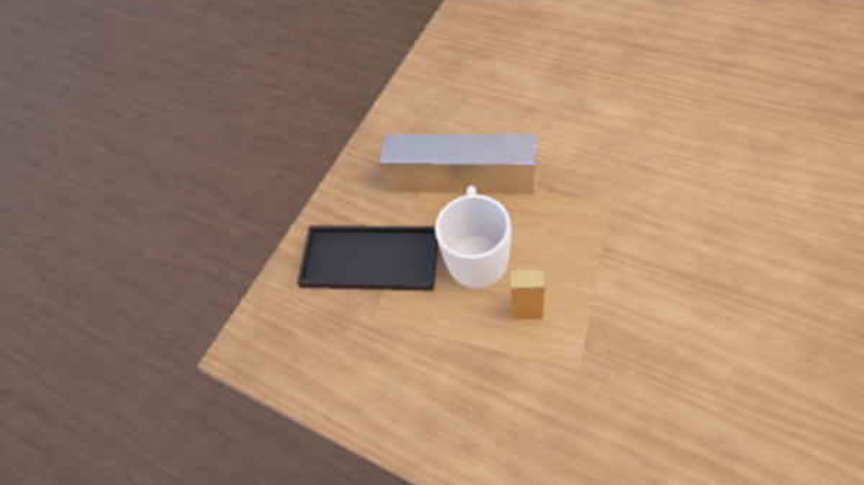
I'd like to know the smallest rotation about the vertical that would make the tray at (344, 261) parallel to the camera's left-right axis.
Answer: 5°
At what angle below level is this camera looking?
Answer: 59°
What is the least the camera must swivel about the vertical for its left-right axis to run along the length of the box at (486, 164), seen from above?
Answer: 7°
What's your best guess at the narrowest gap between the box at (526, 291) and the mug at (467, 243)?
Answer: 31 millimetres
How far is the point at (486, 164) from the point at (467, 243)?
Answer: 106 millimetres
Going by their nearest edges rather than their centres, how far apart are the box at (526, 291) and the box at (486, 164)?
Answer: 161 millimetres
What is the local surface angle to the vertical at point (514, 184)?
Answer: 0°
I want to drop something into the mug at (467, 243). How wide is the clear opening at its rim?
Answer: 81 millimetres
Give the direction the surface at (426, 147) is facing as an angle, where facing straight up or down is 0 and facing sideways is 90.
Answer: 0°
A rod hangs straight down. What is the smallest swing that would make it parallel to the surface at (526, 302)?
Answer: 0°
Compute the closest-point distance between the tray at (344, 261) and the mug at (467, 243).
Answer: 13 millimetres
